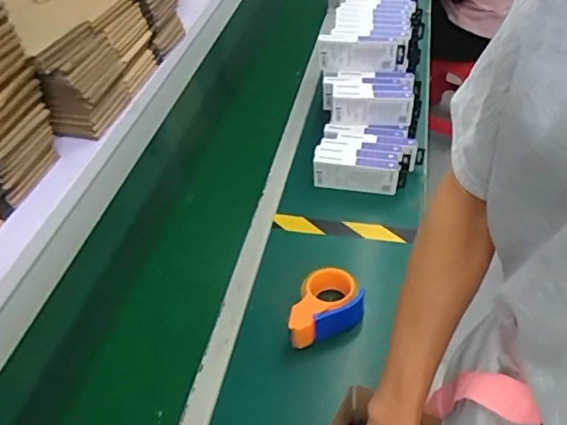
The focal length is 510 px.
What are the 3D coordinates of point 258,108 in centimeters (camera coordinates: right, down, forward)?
(-6.9, -31.3, 154.4)

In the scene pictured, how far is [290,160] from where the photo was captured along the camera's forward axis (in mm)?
1168

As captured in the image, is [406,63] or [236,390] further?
[406,63]

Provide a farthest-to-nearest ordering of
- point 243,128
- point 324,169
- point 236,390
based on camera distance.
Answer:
1. point 243,128
2. point 324,169
3. point 236,390

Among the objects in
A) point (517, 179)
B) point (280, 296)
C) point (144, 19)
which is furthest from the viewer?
point (280, 296)

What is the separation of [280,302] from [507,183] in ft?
2.03

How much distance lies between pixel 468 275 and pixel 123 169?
358 millimetres

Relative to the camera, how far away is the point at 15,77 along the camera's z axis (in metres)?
0.41

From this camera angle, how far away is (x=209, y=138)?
1.29m

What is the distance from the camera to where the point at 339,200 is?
1085mm

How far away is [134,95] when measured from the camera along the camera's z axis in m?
0.54

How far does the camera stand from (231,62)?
140.9cm

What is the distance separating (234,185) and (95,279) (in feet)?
1.45

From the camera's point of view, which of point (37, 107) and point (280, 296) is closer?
point (37, 107)

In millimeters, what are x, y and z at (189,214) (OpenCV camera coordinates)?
(-198, 5, 1128)

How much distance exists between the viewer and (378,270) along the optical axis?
99.4 cm

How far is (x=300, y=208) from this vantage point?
1.06 meters

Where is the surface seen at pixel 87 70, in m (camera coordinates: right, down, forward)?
(-0.168, -0.124, 0.469)

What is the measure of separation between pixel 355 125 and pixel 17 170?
0.79 metres

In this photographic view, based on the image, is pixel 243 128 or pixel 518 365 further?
pixel 243 128

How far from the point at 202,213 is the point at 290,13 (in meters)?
0.89

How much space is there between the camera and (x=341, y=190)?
1.10m

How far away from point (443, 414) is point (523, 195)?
12.42 inches
